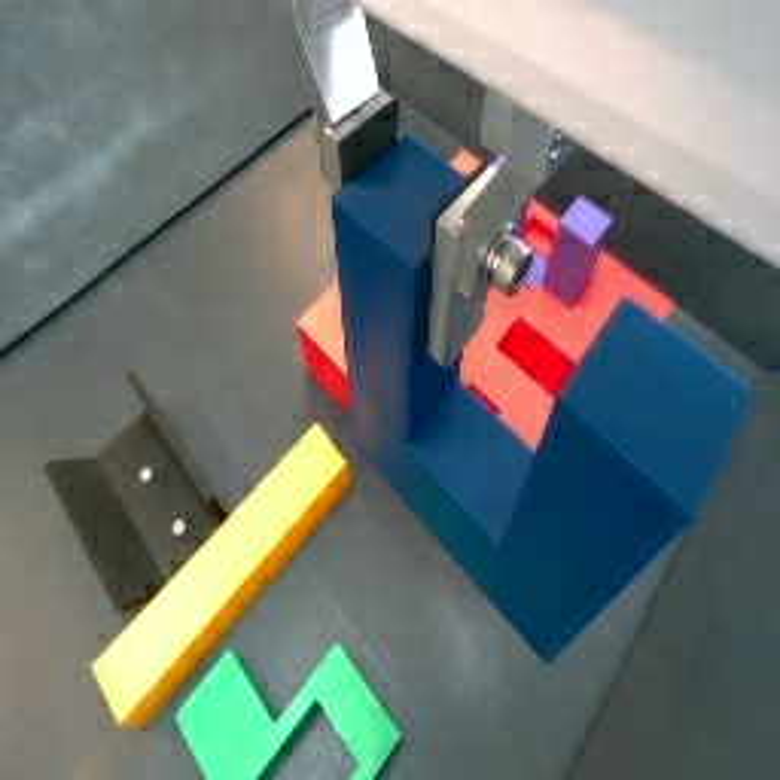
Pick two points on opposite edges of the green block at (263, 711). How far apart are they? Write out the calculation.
Actual span ≈ 13.6 cm
Edges: (178, 711), (385, 711)
Span in the image = 385 - 178 = 207 px
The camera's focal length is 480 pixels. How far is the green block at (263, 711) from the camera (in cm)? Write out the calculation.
Distance from the camera = focal length × actual span / span in the image = 480 × 13.6 / 207 = 31.5 cm
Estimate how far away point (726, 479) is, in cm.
38.3
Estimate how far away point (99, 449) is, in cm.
42.2
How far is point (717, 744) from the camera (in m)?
0.272
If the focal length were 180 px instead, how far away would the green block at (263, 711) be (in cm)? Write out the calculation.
Distance from the camera = focal length × actual span / span in the image = 180 × 13.6 / 207 = 11.8 cm
